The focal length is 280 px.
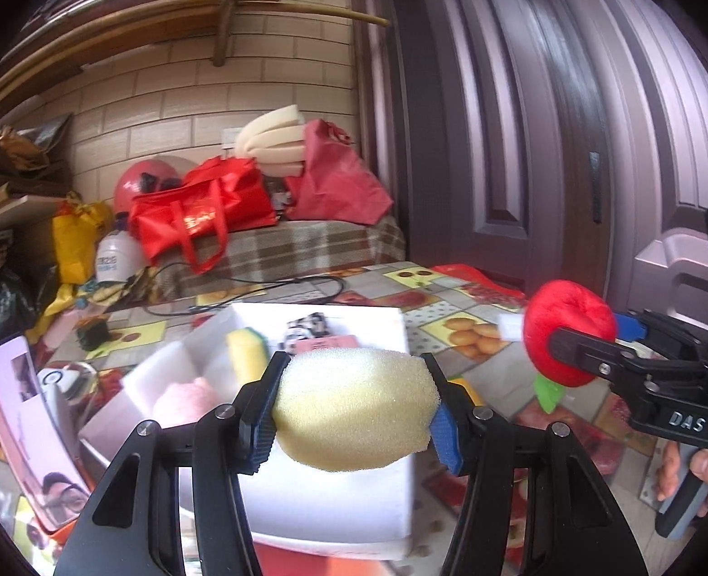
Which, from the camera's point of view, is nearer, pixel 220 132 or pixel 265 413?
pixel 265 413

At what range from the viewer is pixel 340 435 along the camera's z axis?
0.08 metres

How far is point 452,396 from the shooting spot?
85 mm

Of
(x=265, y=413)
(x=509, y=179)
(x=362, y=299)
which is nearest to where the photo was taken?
(x=265, y=413)

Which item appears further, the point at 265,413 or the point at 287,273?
the point at 287,273

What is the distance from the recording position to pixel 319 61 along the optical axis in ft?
3.05

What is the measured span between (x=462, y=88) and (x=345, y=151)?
48.5cm

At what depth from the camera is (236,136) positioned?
0.88 m

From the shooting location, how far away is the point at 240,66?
2.608 ft

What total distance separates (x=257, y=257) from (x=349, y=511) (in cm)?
67.3

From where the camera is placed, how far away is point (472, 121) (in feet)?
2.43

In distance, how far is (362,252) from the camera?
80.2 cm

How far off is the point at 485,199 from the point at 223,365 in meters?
0.84

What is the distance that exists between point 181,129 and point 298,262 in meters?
0.72

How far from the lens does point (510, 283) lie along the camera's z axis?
75.3 centimetres

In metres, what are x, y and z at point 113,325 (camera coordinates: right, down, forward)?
(-0.486, 0.073, 0.405)

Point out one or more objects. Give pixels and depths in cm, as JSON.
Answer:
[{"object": "black-and-white soft toy", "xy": [306, 329], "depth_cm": 32.2}, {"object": "white divided box", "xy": [392, 486], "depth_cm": 15.4}, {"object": "pale yellow foam sponge", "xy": [354, 409], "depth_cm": 7.7}, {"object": "apple", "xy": [550, 315], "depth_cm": 12.7}, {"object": "yellow-green scrub sponge", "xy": [248, 354], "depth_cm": 23.8}]

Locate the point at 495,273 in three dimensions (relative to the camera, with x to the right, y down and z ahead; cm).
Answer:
(44.7, -4.6, 80.4)
